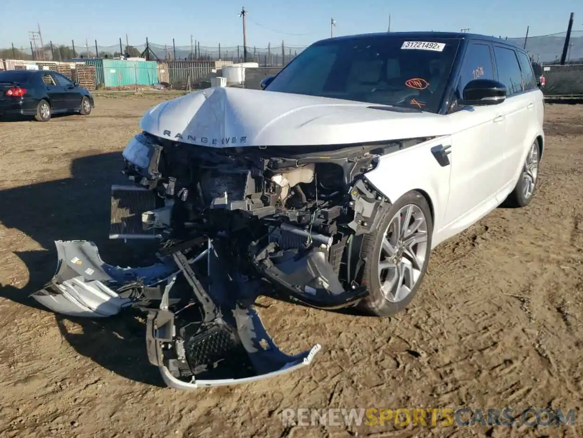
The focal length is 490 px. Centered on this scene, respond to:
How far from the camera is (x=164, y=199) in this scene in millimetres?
3603

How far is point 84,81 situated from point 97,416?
3354cm

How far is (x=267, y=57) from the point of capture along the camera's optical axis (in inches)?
2167

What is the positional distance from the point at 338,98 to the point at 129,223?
199 cm

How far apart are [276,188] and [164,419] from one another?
4.78 feet

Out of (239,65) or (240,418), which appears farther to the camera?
(239,65)

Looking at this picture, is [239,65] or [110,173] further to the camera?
[239,65]

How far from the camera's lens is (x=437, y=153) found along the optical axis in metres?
3.48

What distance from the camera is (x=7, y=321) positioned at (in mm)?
3344

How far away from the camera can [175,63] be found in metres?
39.6

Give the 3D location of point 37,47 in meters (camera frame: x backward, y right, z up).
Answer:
(-59.73, -31.28, 21.04)

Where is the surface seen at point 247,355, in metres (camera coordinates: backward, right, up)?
(-2.80, -0.25, -0.78)

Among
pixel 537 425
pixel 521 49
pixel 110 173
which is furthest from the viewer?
pixel 110 173

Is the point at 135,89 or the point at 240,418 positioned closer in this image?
the point at 240,418

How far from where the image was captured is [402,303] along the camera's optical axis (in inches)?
135

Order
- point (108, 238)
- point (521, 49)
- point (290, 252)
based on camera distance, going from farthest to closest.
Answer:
point (521, 49) → point (108, 238) → point (290, 252)

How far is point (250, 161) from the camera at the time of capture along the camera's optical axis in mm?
3133

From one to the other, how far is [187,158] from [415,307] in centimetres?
196

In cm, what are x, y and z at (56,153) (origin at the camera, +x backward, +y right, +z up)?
(-900, -434, 121)

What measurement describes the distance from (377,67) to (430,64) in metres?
0.45

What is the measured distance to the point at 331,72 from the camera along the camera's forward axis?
4525 millimetres

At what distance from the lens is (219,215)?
10.7 feet

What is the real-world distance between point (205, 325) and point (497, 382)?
170 centimetres
